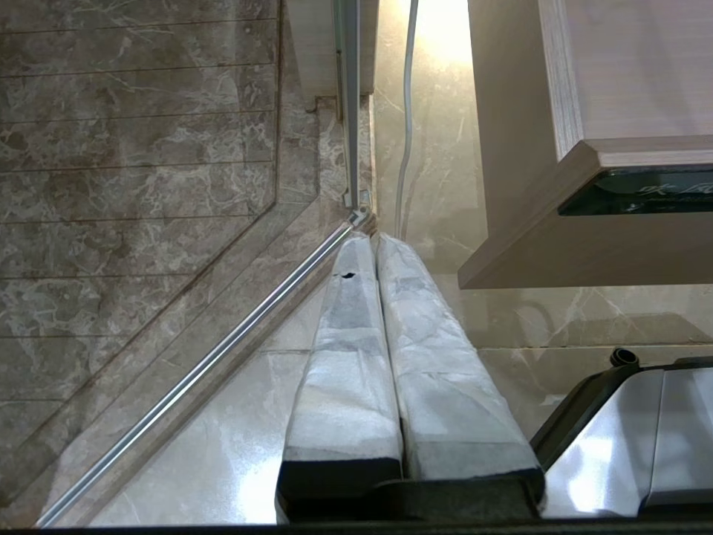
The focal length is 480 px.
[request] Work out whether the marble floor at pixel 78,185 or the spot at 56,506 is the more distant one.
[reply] Farther: the marble floor at pixel 78,185
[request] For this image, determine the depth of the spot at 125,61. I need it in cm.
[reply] It's about 67.3 centimetres away.
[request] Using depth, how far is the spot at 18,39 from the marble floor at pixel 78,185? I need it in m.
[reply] 0.267 metres or so.
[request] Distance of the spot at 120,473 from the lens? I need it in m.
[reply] Roughly 0.526 metres.
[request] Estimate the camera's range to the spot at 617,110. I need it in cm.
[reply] It's 39.9 centimetres away.
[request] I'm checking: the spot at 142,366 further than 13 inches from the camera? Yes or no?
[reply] yes
